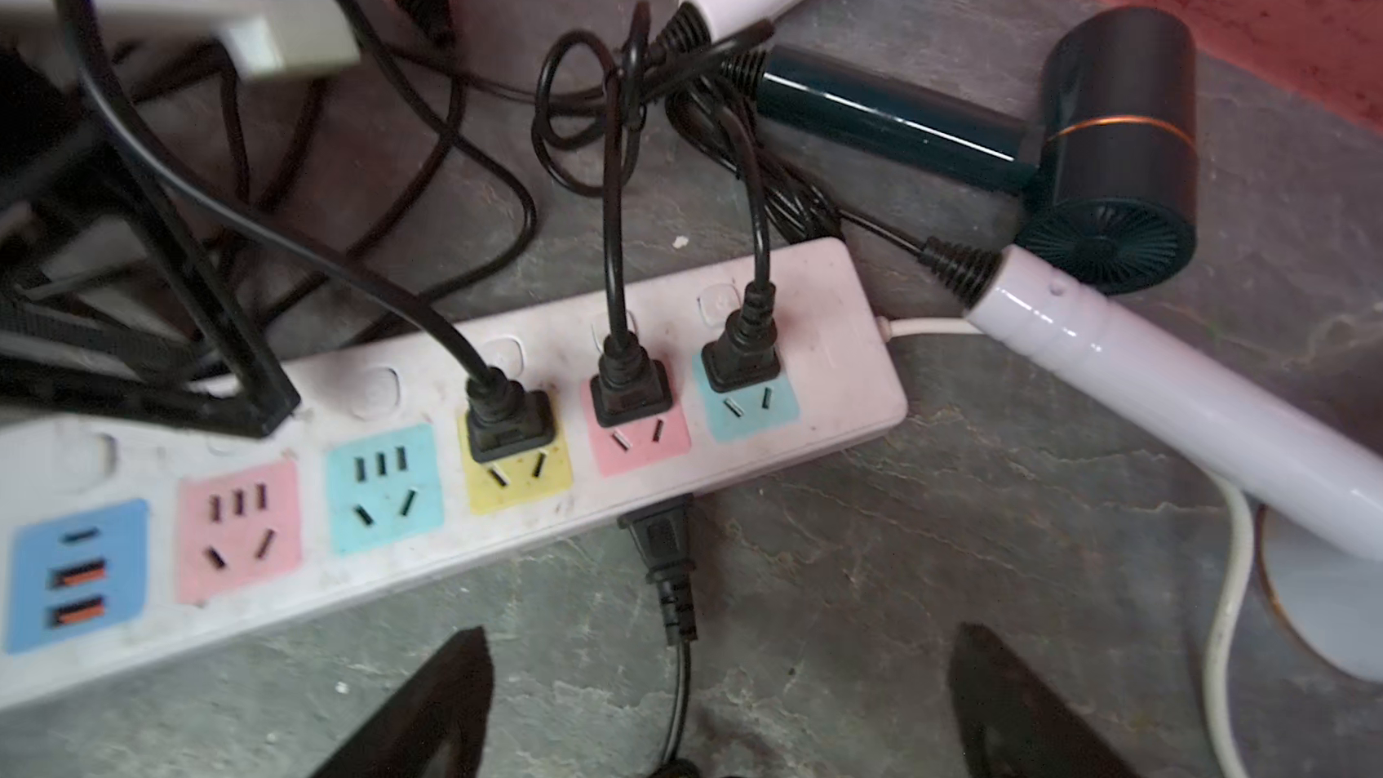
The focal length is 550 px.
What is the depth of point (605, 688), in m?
0.195
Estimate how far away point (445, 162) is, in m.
0.253
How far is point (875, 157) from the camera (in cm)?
28.5
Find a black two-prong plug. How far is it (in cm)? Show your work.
Pixel: (511, 424)
Endpoints: (466, 420), (549, 400)
Size in the image = √((549 − 466)² + (420 − 400)²) = 85 px
True size ≈ 2.8 cm
Distance = focal length × true size ÷ size in the image = 550 × 2.8 ÷ 85 = 18.1 cm
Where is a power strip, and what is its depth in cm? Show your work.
Pixel: (146, 540)
Endpoints: (365, 346), (435, 576)
Size in the image = √((435 − 365)² + (576 − 346)²) = 240 px
True size ≈ 7.8 cm
Distance = focal length × true size ÷ size in the image = 550 × 7.8 ÷ 240 = 17.9 cm
